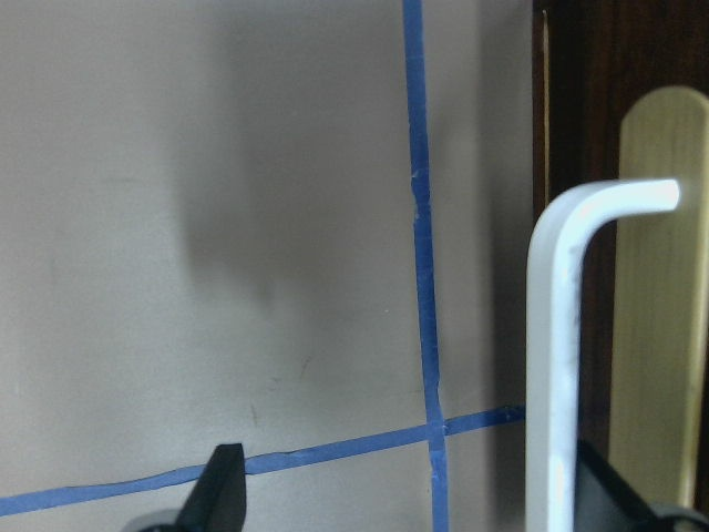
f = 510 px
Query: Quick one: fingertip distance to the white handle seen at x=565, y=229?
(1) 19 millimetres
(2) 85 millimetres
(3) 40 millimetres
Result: 2
